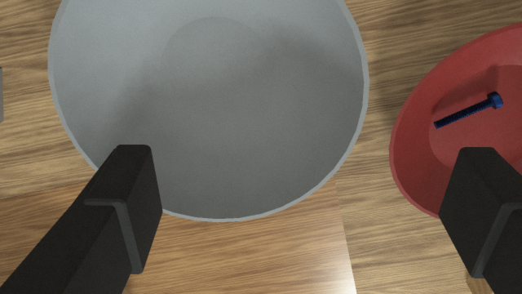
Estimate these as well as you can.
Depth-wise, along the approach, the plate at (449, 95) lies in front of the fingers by 15 cm.
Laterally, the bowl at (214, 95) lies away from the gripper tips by 5 cm left.
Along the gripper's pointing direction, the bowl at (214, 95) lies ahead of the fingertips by 15 cm.
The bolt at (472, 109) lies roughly 20 cm from the fingertips.
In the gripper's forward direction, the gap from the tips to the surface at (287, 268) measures 15 cm.
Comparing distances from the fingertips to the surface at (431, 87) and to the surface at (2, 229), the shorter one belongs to the surface at (431, 87).
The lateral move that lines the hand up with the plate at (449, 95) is 11 cm right.
